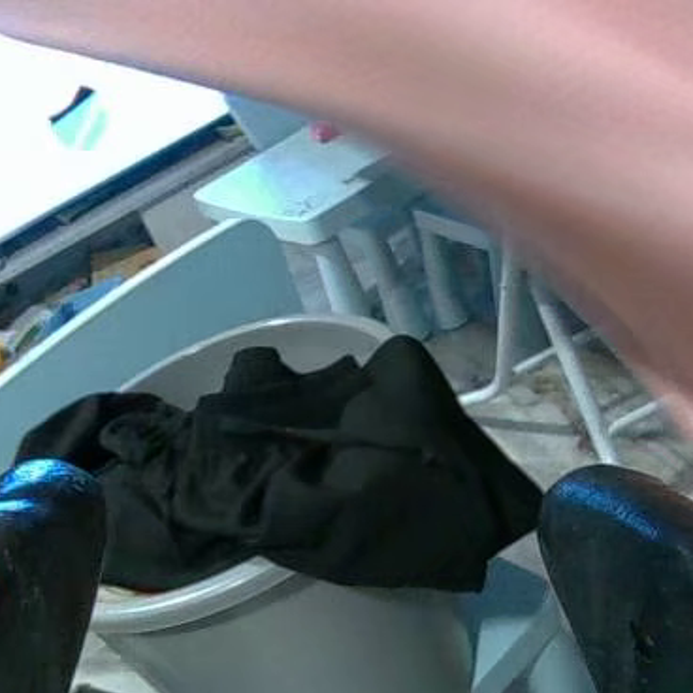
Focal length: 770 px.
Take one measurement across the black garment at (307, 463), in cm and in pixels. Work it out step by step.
Physical span: about 30.6 cm
Edges: (80, 465), (509, 462)
Span in pixels = sqrt((509 - 80)^2 + (465 - 462)^2) = 429 px
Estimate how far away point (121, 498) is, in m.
0.481
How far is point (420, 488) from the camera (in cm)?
42.6
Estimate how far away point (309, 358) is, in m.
0.674
